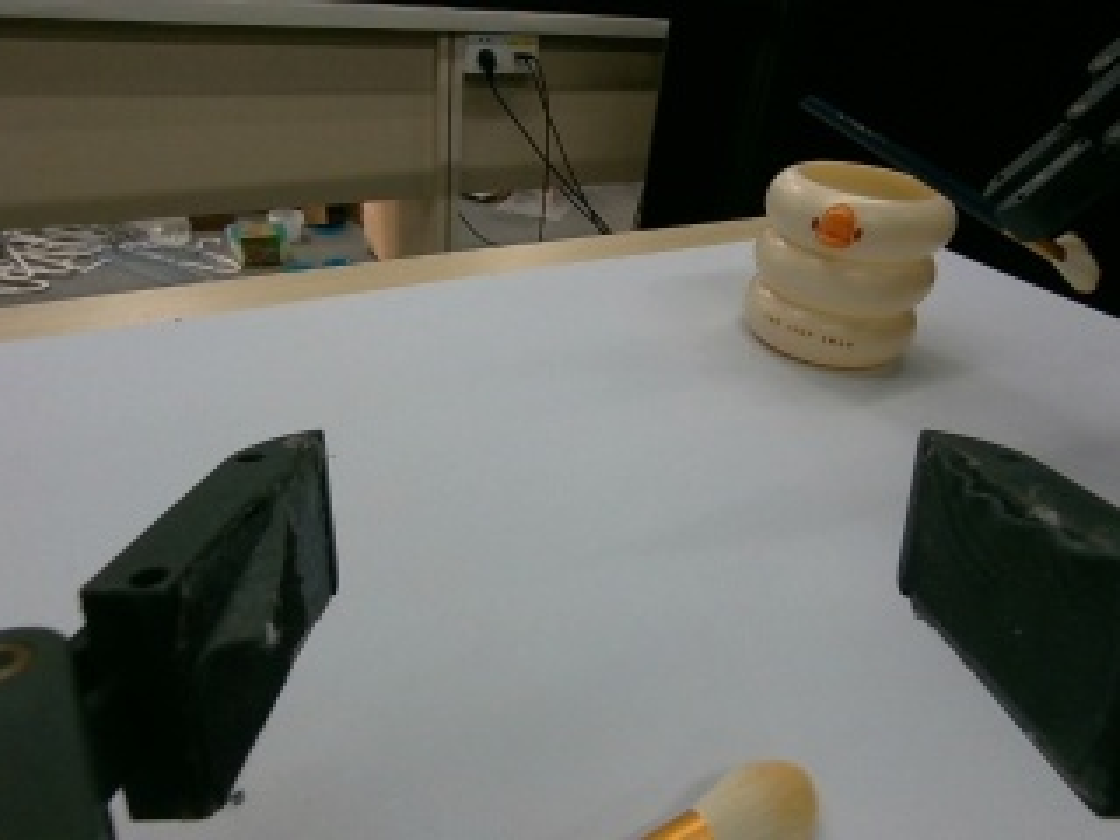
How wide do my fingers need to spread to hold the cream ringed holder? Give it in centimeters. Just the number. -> 10.1
